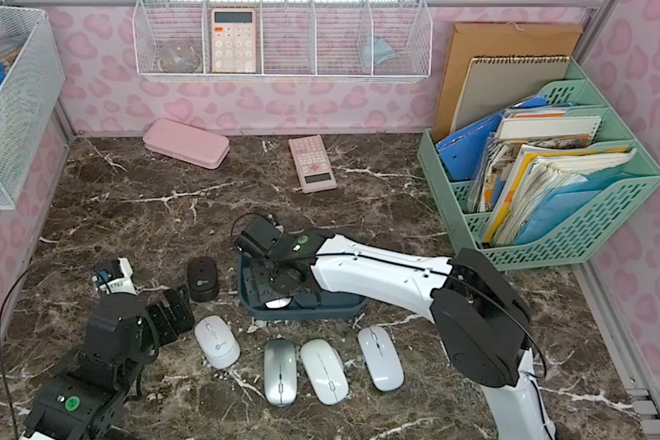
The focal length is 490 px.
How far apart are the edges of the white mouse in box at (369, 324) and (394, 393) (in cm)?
11.8
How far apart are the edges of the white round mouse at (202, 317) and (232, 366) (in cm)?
10.2
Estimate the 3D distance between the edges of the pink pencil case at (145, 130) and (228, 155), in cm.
22.1
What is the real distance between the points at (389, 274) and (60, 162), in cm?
96.4
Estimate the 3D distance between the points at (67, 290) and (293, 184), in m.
0.523
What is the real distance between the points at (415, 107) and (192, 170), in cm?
57.3
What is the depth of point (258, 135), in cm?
124.0
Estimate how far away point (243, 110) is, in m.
1.220
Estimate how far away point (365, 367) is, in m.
0.856
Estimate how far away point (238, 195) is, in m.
1.111
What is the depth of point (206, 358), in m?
0.870
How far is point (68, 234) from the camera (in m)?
1.050
